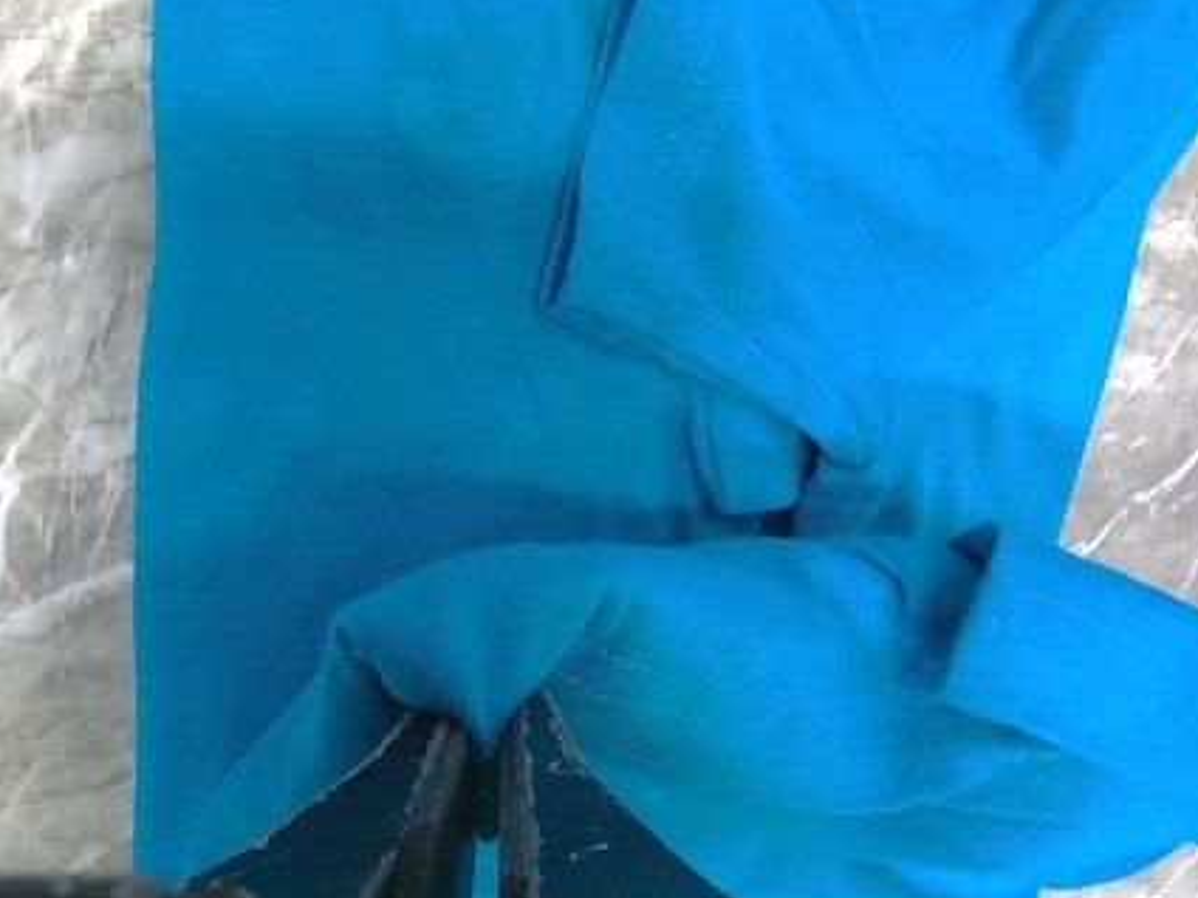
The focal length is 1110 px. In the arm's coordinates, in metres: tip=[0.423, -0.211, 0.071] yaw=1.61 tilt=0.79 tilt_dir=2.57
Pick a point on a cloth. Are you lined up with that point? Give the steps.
Cloth: at (648, 247)
Where the gripper would land if lowered vertically: (366, 607)
Error right in the picture ≈ 0.050 m
Error up in the picture ≈ 0.060 m
Picture right, in the arm's axes = (cos(yaw), sin(yaw)) = (cos(1.61), sin(1.61)) = (-0.039, 0.999)
Picture up, in the arm's axes = (-sin(yaw), cos(yaw)) = (-0.999, -0.039)
Move = error right × picture right + error up × picture up = 0.050 × (-0.039, 0.999) + 0.060 × (-0.999, -0.039) = (-0.062, 0.048) m
New position = tip + move = (0.423, -0.211) + (-0.062, 0.048) = (0.361, -0.163) m
Length of the move = √((-0.062)² + 0.048²) = 0.078 m
Lined up (within 0.02 m)? 0.078 ≥ 0.02, so no
